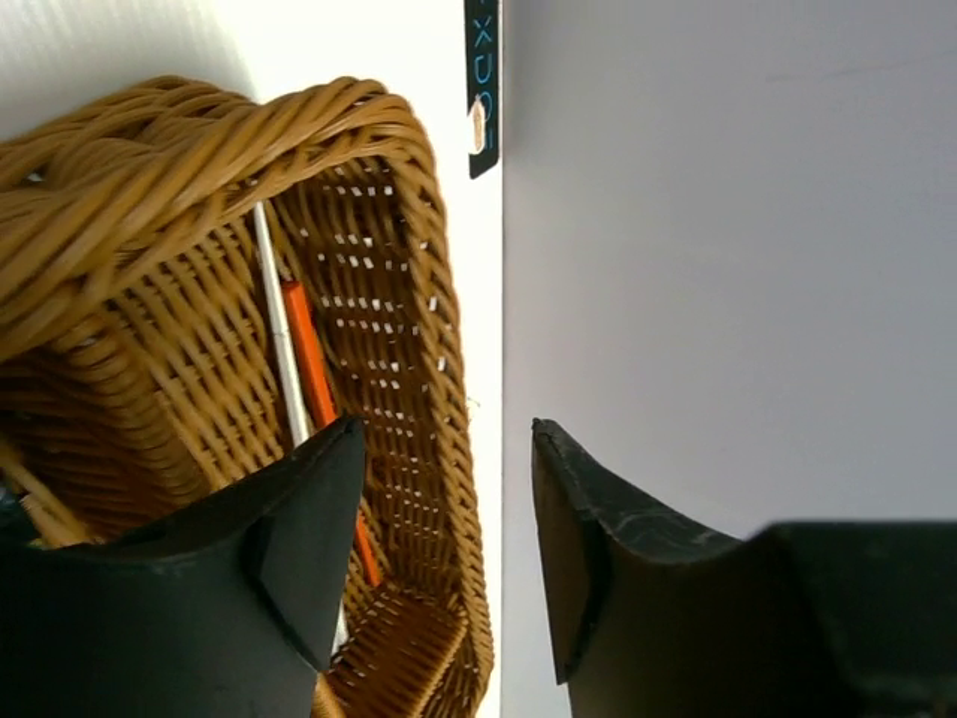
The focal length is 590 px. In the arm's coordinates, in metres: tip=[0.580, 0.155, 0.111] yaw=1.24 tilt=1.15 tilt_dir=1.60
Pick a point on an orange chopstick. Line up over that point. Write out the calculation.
Orange chopstick: at (296, 307)
Where the gripper would land: (207, 357)
Error right in the image ≈ 0.033 m
Error up in the image ≈ 0.004 m
Image right, in the arm's axes = (cos(yaw), sin(yaw)) = (cos(1.24), sin(1.24)) = (0.325, 0.946)
Image up, in the arm's axes = (-sin(yaw), cos(yaw)) = (-0.946, 0.325)
Move = error right · image right + error up · image up = 0.033 · (0.325, 0.946) + 0.004 · (-0.946, 0.325) = (0.007, 0.033) m
New position = tip + move = (0.580, 0.155) + (0.007, 0.033) = (0.587, 0.188) m
Length of the move = √(0.007² + 0.033²) = 0.034 m
Lined up to begin with (within 0.02 m)? 0.034 ≥ 0.02, so no
